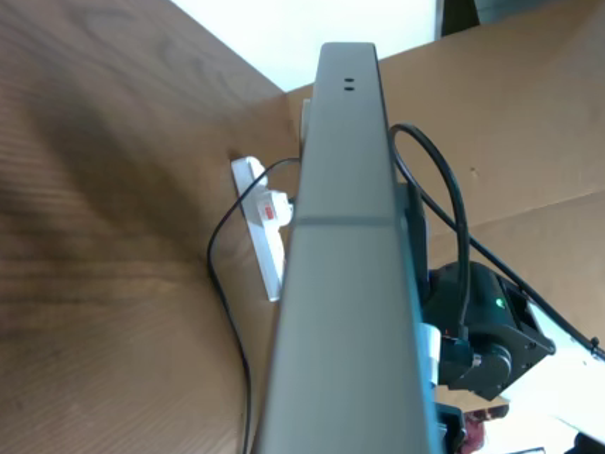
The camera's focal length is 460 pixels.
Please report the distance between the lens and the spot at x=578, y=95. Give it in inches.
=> Approximately 35.7 inches
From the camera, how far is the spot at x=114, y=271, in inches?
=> Approximately 15.0 inches
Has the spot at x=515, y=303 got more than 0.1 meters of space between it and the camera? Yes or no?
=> Yes
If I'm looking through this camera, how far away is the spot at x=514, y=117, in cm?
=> Approximately 94.6 centimeters
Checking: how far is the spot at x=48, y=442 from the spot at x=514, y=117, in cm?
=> Approximately 96.8 centimeters
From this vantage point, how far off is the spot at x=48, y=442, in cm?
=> Approximately 28.3 centimeters
